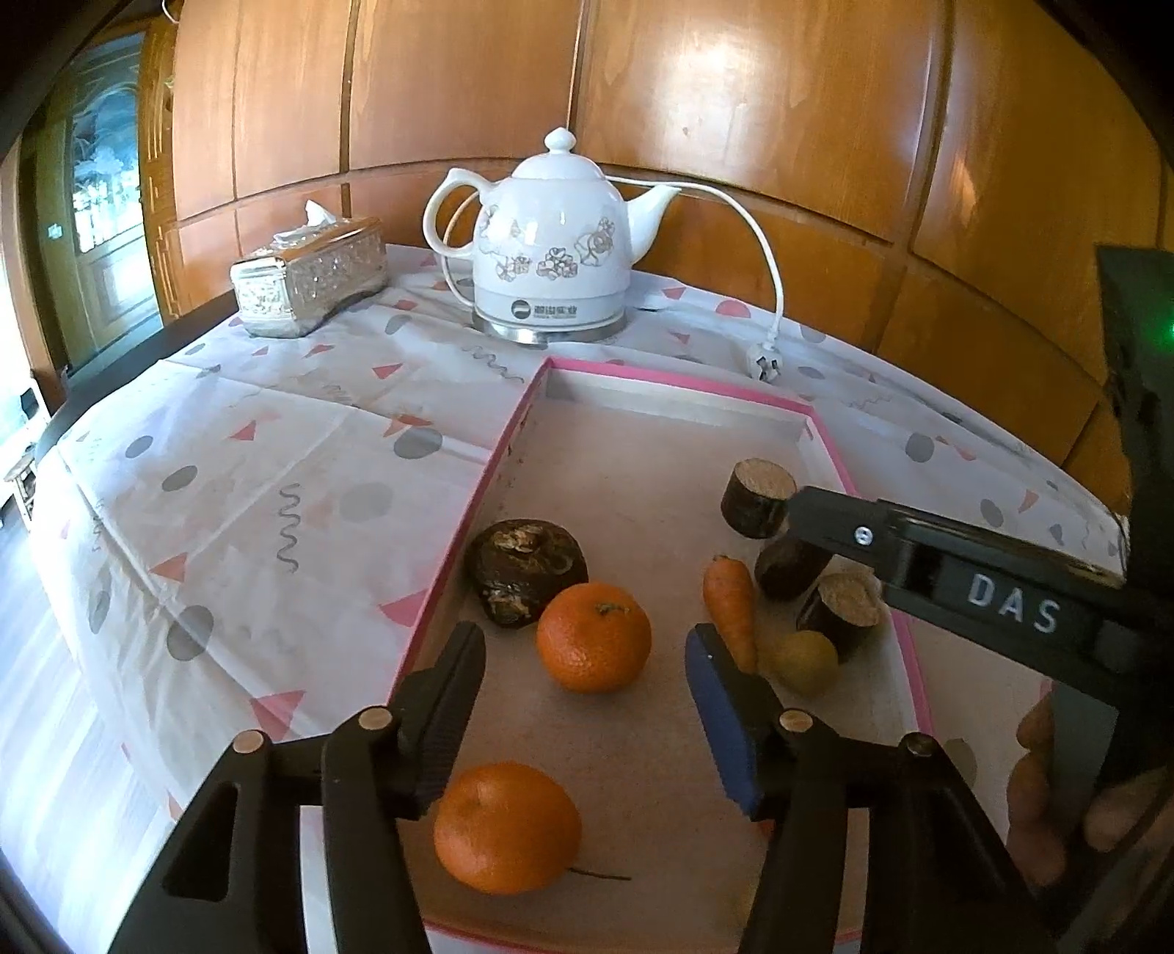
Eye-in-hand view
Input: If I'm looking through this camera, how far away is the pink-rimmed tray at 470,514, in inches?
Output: 7.2
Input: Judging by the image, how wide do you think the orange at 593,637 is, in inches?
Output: 1.5
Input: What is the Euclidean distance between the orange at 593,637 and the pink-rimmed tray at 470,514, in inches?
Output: 3.0
